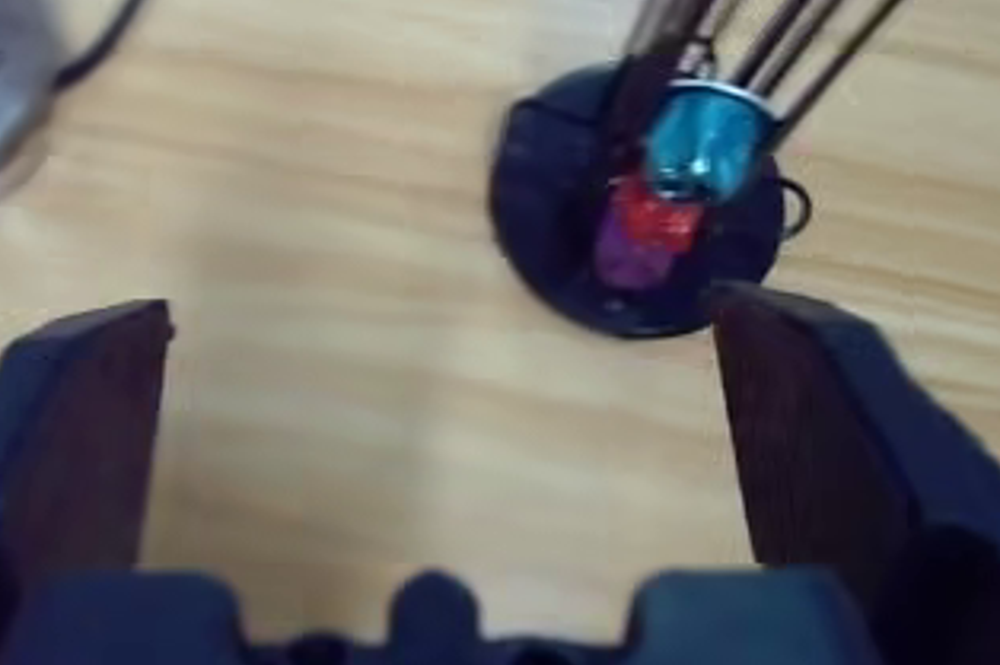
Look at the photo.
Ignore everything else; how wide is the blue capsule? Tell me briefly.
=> The blue capsule is roughly 28mm across.
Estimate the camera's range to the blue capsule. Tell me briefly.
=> From where the picture was taken, the blue capsule is about 248mm away.
